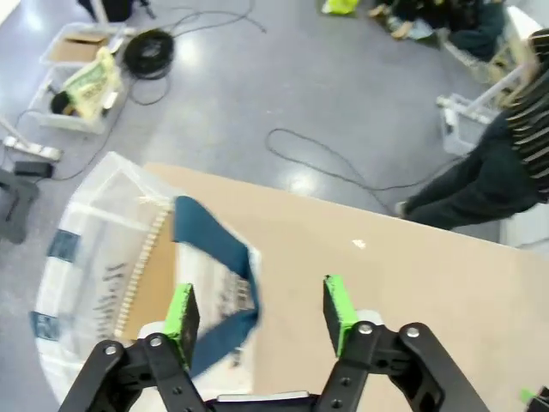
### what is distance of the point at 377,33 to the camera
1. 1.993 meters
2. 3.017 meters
1

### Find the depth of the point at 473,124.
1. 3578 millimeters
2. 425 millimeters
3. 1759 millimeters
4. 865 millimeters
3

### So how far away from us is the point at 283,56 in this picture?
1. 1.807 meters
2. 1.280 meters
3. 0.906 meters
1

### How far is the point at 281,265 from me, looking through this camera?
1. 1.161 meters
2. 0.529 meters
2

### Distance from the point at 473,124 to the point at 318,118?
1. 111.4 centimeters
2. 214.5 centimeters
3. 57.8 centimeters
1

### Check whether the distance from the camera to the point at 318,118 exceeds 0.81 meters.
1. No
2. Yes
2

